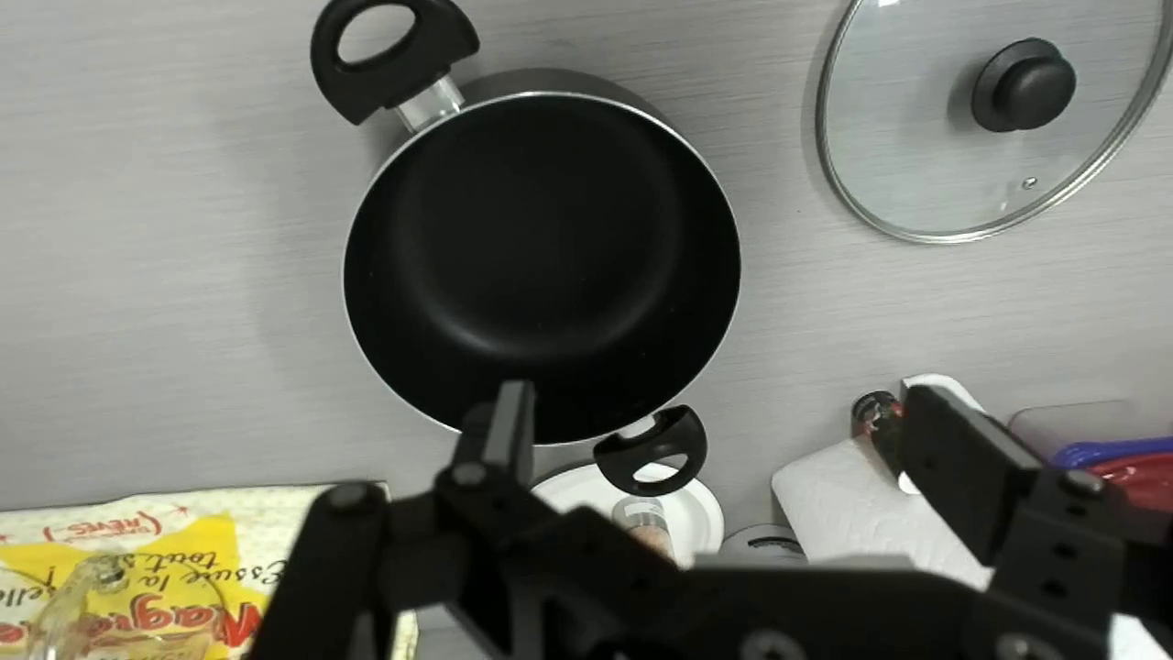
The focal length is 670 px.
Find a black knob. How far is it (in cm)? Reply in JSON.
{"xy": [1024, 90], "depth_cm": 43.0}
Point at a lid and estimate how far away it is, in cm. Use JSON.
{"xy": [987, 97], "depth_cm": 45.1}
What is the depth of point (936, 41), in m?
0.455
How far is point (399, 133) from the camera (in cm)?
45.3
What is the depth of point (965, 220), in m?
0.529
